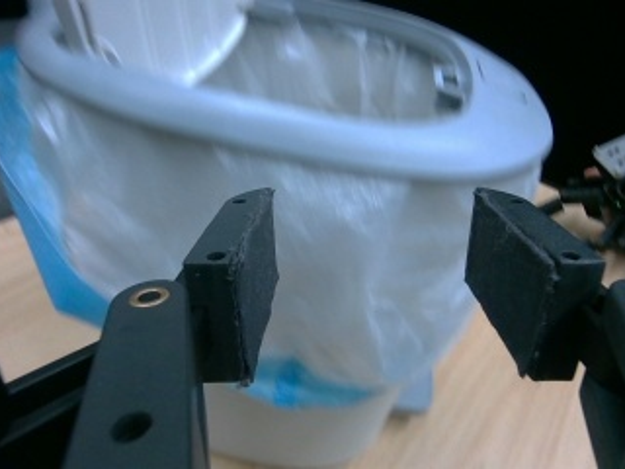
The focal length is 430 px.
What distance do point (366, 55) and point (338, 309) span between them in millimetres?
184

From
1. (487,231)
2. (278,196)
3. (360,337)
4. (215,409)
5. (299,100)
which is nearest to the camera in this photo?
(487,231)

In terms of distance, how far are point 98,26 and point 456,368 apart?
1.129ft

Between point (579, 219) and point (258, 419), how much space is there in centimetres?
53.1

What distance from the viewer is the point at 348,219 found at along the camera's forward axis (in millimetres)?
130

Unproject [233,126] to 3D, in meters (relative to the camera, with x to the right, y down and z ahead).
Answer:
(-0.022, -0.031, 0.124)

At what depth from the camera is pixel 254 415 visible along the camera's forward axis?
249 millimetres

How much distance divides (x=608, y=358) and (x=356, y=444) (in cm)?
23.8

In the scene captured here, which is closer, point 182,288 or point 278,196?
point 182,288

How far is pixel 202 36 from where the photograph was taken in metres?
0.22

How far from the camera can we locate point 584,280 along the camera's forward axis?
72 millimetres

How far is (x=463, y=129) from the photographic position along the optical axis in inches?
5.27

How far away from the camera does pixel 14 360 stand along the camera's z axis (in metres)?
0.33

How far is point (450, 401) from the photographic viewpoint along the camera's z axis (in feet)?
1.09

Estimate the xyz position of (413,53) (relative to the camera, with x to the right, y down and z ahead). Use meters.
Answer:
(0.061, -0.110, 0.253)

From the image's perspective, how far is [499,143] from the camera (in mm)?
134

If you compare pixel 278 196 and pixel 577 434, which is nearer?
pixel 278 196

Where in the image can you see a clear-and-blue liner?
(360,255)
